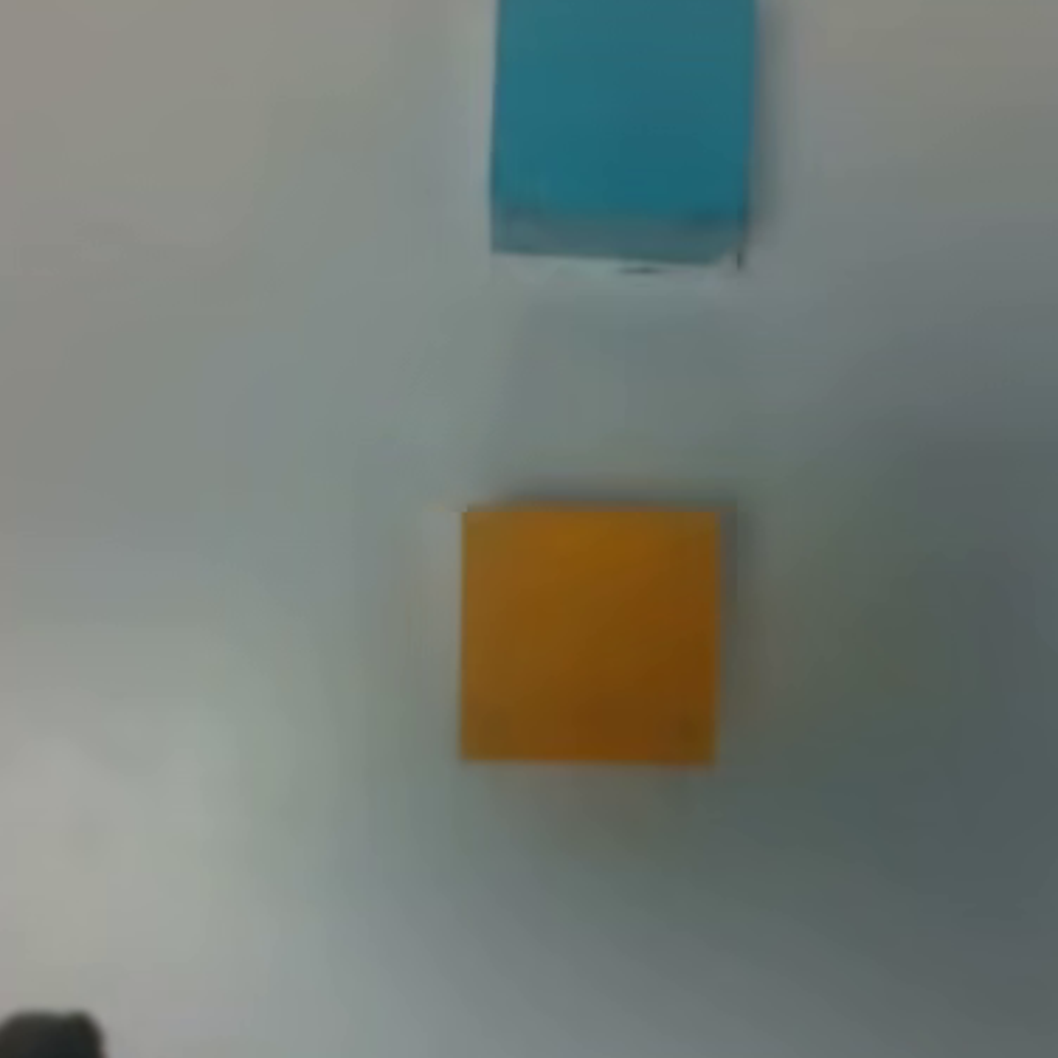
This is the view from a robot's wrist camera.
The distance of the orange block at column 592, row 603 from the small blue cube at column 623, row 68 is about eight centimetres.
Measured across, the orange block comes to four centimetres.
The small blue cube is at a depth of twenty-seven centimetres.
